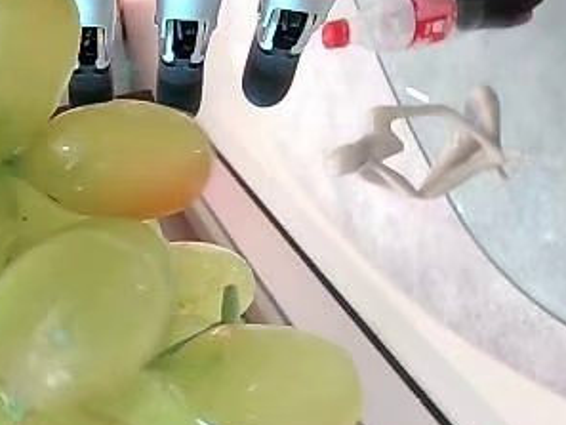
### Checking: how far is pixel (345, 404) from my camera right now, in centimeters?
13cm

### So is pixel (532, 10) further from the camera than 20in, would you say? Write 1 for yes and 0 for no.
1

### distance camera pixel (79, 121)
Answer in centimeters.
9cm

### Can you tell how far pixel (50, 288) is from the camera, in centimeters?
8cm

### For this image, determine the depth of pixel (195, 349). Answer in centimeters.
9cm

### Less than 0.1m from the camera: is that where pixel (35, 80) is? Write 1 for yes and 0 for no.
1

